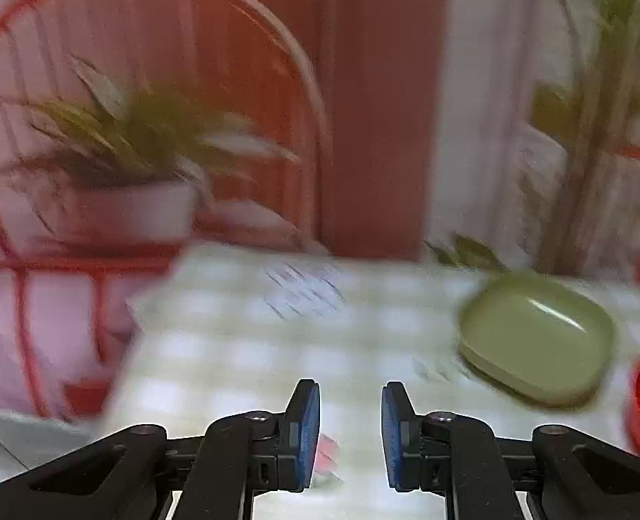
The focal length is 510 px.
In the real scene, the green rounded plate seen at [540, 339] and point [425, 198] are separated by eighteen centimetres, point to point.
In the real scene, the checked tablecloth seen at [247, 329] and point [387, 364] are separated by thirteen centimetres, point to point.
In the real scene, point [350, 305] and point [1, 410] are separated by sixty-two centimetres, point to point.
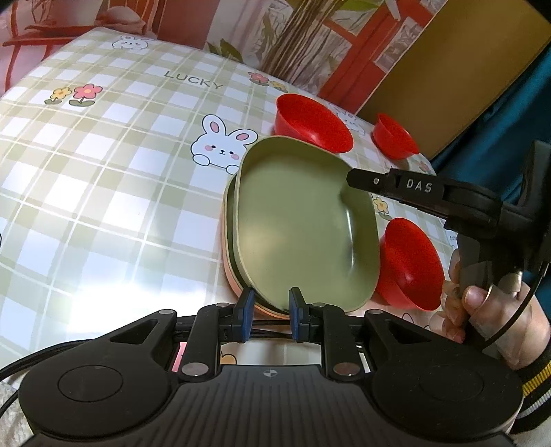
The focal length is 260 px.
In the real scene, the green checked cloth seen at [103, 171] and the green square plate seen at [299, 220] are separated by seventeen centimetres, point to point.
In the real scene, point [451, 104] and point [398, 329] are separated by sixty-four centimetres, point to point.
In the real scene, point [89, 70] and point [319, 385] are separated by forty-one centimetres, point to point.
